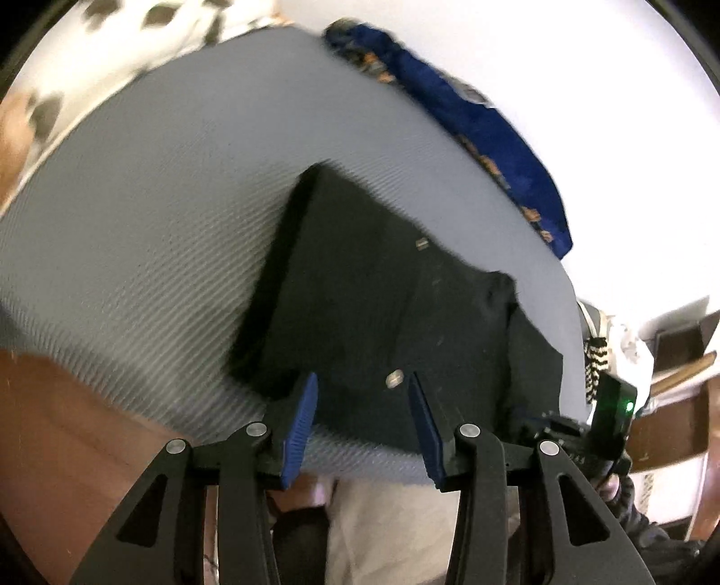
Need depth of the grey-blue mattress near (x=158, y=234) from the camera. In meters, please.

0.119 meters

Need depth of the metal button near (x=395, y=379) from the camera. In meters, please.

0.166 meters

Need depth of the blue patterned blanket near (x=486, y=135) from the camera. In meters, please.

0.441 meters

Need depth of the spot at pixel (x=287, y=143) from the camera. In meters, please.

0.200 meters

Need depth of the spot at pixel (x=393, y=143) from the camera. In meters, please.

0.303 meters

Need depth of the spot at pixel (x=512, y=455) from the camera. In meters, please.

0.064 meters

